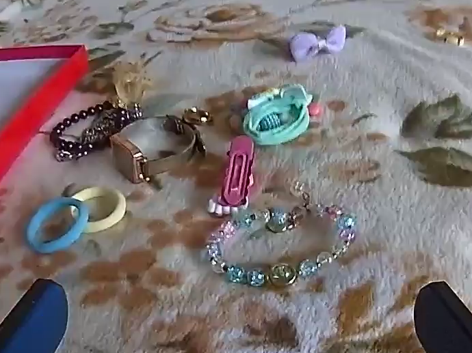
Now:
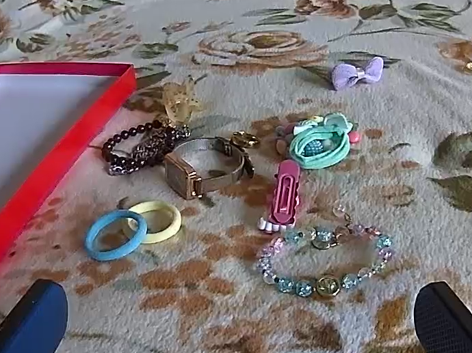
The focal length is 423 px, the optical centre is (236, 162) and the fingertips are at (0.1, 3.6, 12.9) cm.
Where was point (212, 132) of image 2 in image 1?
[164, 111]
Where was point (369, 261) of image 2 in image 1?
[329, 244]
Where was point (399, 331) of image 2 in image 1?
[363, 323]
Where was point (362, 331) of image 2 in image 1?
[322, 324]
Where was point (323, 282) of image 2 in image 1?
[277, 269]
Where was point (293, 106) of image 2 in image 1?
[250, 80]
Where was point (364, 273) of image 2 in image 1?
[324, 259]
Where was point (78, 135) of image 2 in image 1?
[27, 121]
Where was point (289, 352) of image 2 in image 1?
[238, 350]
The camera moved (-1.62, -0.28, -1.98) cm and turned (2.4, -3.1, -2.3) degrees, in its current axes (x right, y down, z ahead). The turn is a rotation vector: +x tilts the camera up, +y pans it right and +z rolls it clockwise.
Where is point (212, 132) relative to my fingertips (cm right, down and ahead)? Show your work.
Same point in image 1: (164, 111)
Lens distortion: small
Without the rotation = (164, 111) rotated by (-2.4, 3.1, 2.3) degrees = (189, 127)
Parallax in x = 189 - 212 = -23 px
Pixels from centre = 189 - 236 = -47 px
Depth = (focal length × move right - pixels from centre × move ahead) / parallax = (423 × (-1.62) - (-47) × (-1.98)) / (-23) = (-685.26 - 93.06) / (-23) = -778.32 / (-23) = 33.8 cm
Right of the camera = (x - centre x) × depth / focal length = (212 - 236) × 33.8 / 423 = -1.9 cm
Down from the camera = (y - centre y) × depth / focal length = (132 - 162) × 33.8 / 423 = -2.4 cm
From the fingertips = (right, down, depth) - fingertips = (-1.9, -2.4, 33.8) - (0.1, 3.6, 12.9) = (-2.0, -6.0, 20.9) cm
If I closed now, would that point be between the fingertips? no
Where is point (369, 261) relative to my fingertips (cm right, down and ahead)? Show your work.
Same point in image 1: (329, 244)
Lens distortion: too large to triangulate
Estimated depth ≈ 20.4 cm
Right of the camera ≈ 6.7 cm
Down from the camera ≈ 5.0 cm
From the fingertips = (right, down, depth) - fingertips = (6.7, 5.0, 20.4) - (0.1, 3.6, 12.9) = (6.6, 1.4, 7.5) cm
If I closed now, would that point be between the fingertips? no
